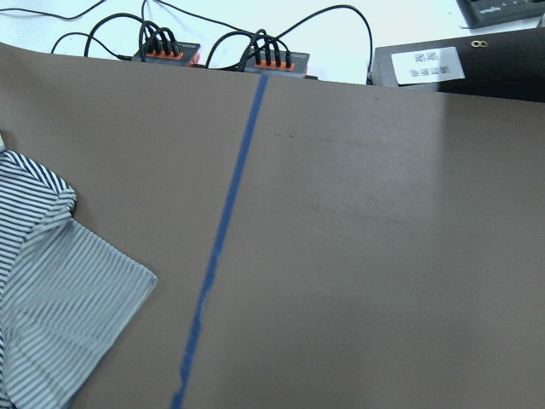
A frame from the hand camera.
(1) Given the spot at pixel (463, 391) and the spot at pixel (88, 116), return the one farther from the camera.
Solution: The spot at pixel (88, 116).
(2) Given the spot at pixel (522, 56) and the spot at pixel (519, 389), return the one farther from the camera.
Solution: The spot at pixel (522, 56).
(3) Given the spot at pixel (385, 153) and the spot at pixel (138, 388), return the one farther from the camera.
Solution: The spot at pixel (385, 153).
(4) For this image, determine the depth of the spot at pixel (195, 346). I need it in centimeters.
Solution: 37.4 cm.
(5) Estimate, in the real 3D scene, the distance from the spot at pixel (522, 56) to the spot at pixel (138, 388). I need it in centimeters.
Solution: 57.4 cm.
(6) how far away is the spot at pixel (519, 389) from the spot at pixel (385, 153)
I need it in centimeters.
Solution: 24.6 cm.
